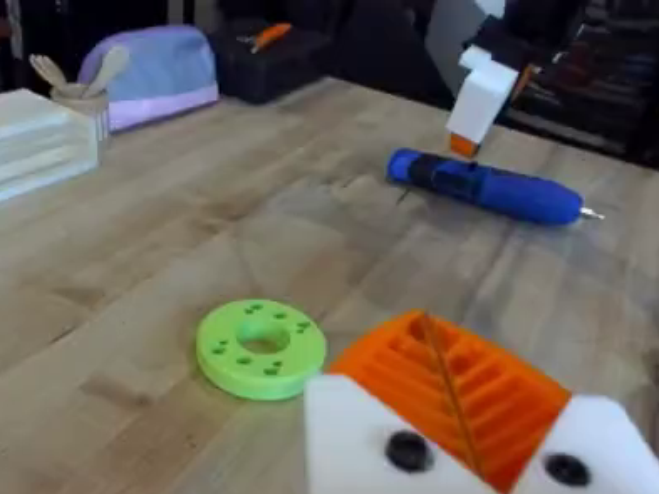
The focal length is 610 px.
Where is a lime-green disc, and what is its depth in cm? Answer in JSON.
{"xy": [260, 340], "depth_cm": 43.9}
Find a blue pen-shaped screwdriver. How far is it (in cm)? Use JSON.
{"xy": [535, 200], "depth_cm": 64.7}
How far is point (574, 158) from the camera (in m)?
0.85
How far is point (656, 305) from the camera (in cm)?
55.9
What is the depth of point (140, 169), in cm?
66.2
